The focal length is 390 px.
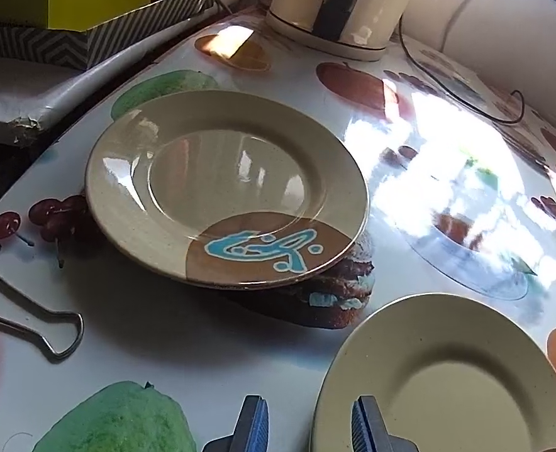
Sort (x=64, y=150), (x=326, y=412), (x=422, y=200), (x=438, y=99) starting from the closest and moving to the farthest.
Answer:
(x=326, y=412) → (x=64, y=150) → (x=422, y=200) → (x=438, y=99)

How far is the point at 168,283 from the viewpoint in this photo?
16.4 cm

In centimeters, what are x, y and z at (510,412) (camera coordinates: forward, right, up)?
(13.6, 10.6, -8.0)

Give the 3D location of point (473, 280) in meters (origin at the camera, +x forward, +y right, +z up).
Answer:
(0.214, 0.119, -0.029)

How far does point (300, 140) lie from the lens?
23.1 cm

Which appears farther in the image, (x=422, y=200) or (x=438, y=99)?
(x=438, y=99)

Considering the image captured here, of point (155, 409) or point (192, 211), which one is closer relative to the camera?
point (155, 409)

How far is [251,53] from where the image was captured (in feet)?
1.083

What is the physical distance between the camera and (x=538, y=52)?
49.0cm

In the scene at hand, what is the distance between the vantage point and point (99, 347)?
0.138m

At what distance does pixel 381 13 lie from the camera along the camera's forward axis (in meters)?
0.355

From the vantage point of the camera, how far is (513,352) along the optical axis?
150 millimetres

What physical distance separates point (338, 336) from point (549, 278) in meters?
0.195

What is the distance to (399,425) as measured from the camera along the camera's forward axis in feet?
0.421

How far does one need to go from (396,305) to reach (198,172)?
0.120m

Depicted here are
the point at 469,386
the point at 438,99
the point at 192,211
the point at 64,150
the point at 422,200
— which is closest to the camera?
the point at 469,386

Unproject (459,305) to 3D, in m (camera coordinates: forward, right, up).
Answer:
(0.160, 0.083, -0.034)

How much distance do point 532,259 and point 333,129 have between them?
179 millimetres

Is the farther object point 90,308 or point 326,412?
point 90,308

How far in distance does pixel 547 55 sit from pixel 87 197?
67.6 cm

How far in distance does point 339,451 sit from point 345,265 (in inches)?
3.96

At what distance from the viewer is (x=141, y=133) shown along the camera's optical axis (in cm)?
20.4

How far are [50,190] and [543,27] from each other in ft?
2.231
